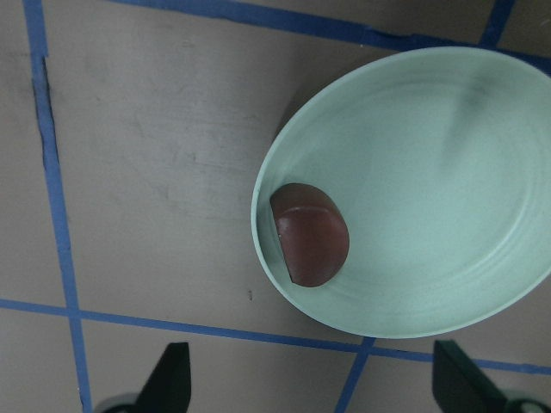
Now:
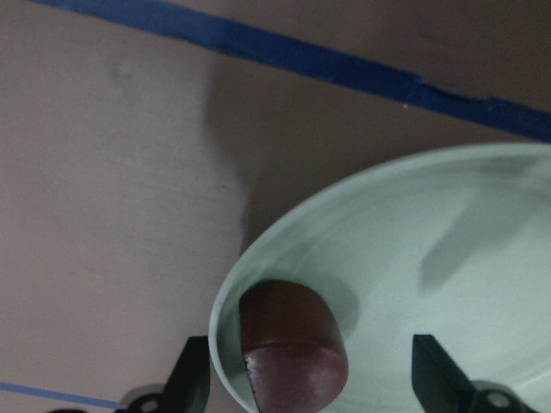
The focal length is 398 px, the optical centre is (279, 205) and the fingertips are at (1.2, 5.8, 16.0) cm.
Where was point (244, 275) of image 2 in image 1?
[271, 173]
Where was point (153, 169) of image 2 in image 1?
[208, 108]
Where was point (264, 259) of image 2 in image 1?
[284, 165]
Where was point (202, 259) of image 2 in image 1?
[242, 176]
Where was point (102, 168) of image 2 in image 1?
[175, 111]
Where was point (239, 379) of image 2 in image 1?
[277, 267]
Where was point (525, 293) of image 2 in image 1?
[471, 179]
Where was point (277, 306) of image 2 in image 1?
[295, 193]
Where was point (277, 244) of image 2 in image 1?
[291, 151]
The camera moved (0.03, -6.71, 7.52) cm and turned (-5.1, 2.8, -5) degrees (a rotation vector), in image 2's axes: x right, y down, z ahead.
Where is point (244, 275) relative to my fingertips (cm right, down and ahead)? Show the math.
In image 1: (271, 173)
Lens distortion: small
Corrected for the turn = (271, 173) rotated by (5.1, -2.8, 5) degrees = (256, 135)
Shift in y = 135 - 275 = -140 px
Pixels from centre = 135 - 205 = -70 px
Depth = (focal length * move down - pixels from centre * move ahead) / shift = (398 * (-6.71) - (-70) * 7.52) / (-140) = (-2670.58 - (-526.4)) / (-140) = -2144.18 / (-140) = 15.3 cm
Right of the camera = (x - centre x) * depth / focal length = (244 - 279) * 15.3 / 398 = -1.3 cm
Down from the camera = (y - centre y) * depth / focal length = (275 - 205) * 15.3 / 398 = 2.7 cm
From the fingertips = (right, down, depth) - fingertips = (-1.3, 2.7, 15.3) - (1.2, 5.8, 16.0) = (-2.5, -3.1, -0.7) cm
Is that point where the fingertips would close? no
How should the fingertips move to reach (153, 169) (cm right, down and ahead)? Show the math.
In image 1: (208, 108)
Lens distortion: small
Corrected for the turn = (208, 108) rotated by (5.1, -2.8, 5) degrees = (196, 61)
Shift in y = 61 - 169 = -108 px
Pixels from centre = 61 - 205 = -144 px
Depth = (focal length * move down - pixels from centre * move ahead) / shift = (398 * (-6.71) - (-144) * 7.52) / (-108) = (-2670.58 - (-1082.88)) / (-108) = -1587.7 / (-108) = 14.7 cm
Right of the camera = (x - centre x) * depth / focal length = (153 - 279) * 14.7 / 398 = -4.7 cm
Down from the camera = (y - centre y) * depth / focal length = (169 - 205) * 14.7 / 398 = -1.3 cm
From the fingertips = (right, down, depth) - fingertips = (-4.7, -1.3, 14.7) - (1.2, 5.8, 16.0) = (-5.9, -7.1, -1.3) cm
Is that point where the fingertips would close? no
